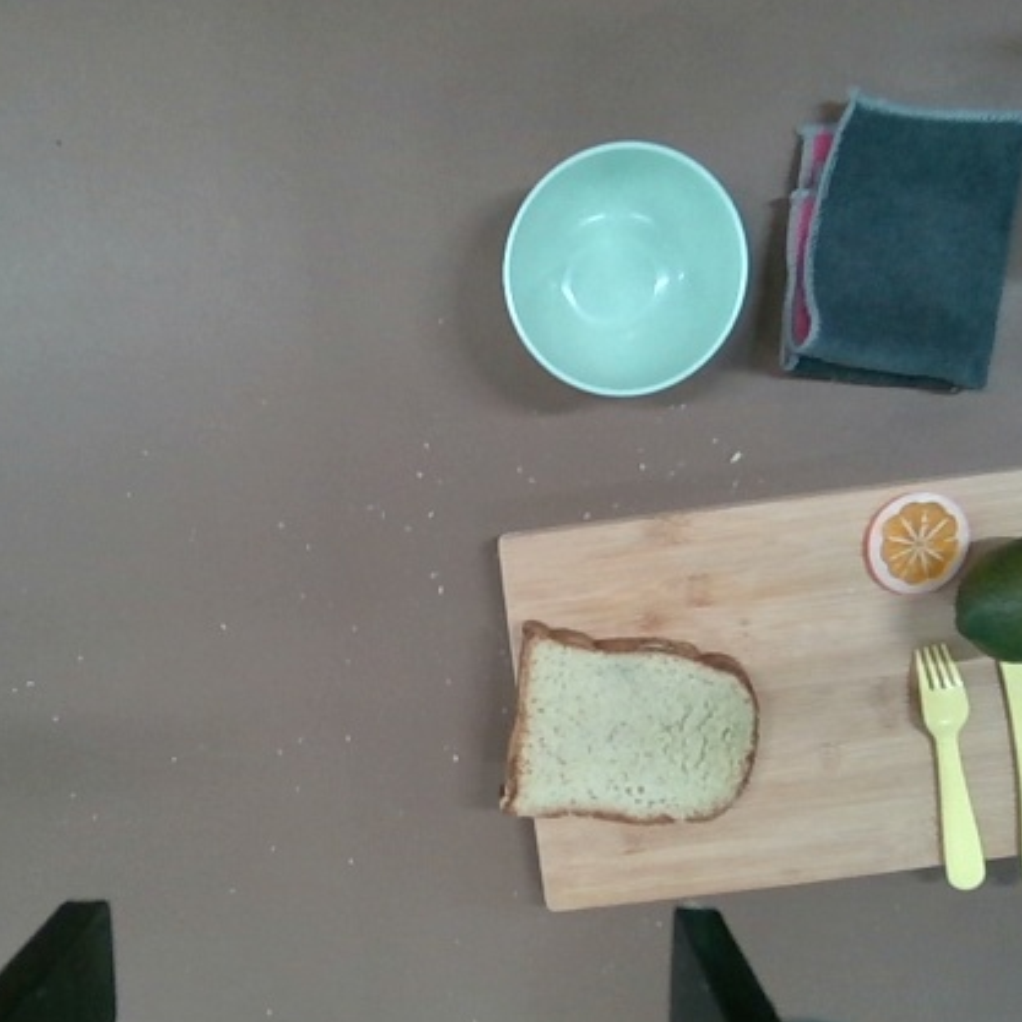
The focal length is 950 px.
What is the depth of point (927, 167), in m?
0.488
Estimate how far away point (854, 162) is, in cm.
48.6
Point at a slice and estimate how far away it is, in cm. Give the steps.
Location: (635, 729)
Opposite edges: (517, 717), (755, 747)
Size in pixels = sqrt((755 - 517)^2 + (747 - 717)^2) = 240 px
Actual size ≈ 13.8 cm
Distance = focal length * actual size / size in pixels = 950 * 13.8 / 240 = 54.6 cm
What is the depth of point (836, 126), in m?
0.492
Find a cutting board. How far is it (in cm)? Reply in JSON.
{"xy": [760, 582], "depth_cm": 54.0}
